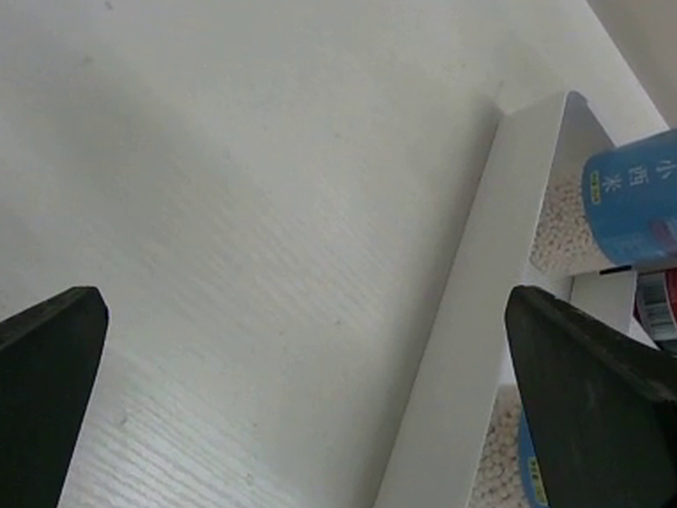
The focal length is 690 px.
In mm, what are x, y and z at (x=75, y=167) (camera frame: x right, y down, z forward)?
(-80, -26, 206)

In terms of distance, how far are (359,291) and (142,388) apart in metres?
0.102

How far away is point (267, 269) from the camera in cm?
24.8

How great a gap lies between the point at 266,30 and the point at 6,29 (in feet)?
0.345

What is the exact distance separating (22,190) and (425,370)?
0.168 m

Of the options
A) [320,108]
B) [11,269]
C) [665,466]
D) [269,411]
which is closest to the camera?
[665,466]

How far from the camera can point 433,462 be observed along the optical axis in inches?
9.78

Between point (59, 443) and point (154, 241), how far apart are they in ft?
0.328

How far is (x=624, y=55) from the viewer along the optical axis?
55.9 centimetres

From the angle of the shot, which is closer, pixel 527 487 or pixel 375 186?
pixel 527 487

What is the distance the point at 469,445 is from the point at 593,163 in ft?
0.562

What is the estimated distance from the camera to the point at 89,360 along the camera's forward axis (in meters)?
0.142

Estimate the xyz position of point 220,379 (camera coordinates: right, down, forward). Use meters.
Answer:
(-0.038, 0.041, 0.225)

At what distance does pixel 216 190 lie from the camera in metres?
0.241

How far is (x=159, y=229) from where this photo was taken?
0.222 m

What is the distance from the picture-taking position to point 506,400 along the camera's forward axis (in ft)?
0.897

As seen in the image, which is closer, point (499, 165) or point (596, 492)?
point (596, 492)

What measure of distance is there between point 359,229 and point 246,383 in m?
0.086

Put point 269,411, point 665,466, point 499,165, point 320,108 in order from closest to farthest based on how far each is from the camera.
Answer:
point 665,466
point 269,411
point 320,108
point 499,165

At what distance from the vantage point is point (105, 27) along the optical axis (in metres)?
0.224

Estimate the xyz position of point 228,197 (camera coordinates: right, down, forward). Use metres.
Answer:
(-0.039, -0.020, 0.244)

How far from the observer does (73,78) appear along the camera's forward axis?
21.2 centimetres

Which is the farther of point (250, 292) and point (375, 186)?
point (375, 186)
